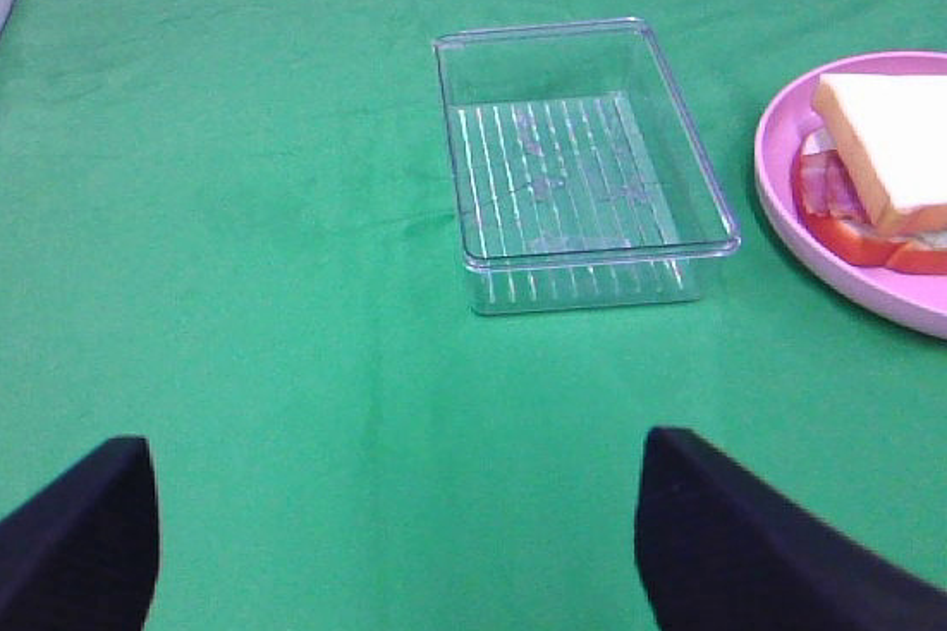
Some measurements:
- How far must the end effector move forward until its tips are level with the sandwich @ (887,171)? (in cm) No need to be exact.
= 31
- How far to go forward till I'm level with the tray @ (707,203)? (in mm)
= 316
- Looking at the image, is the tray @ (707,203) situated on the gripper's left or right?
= right
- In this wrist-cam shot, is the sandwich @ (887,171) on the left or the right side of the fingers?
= right
